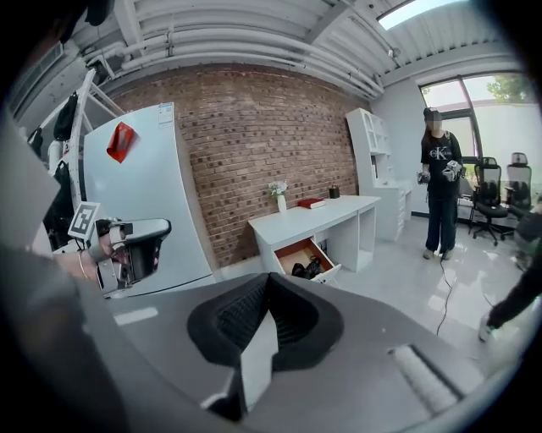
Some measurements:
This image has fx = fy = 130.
In camera coordinates, the red book at column 312, row 202 has a depth of 1.23 metres.
Going straight from the spot at column 255, row 183 to the spot at column 359, row 275 covers 1.43 metres.
Going straight from the red book at column 312, row 202 to the spot at column 153, row 229 covers 1.22 metres.
Straight-line distance, the spot at column 318, row 238 to the spot at column 350, row 250: 0.38 metres.
The photo places the spot at column 255, row 183 at a depth of 1.22 metres.
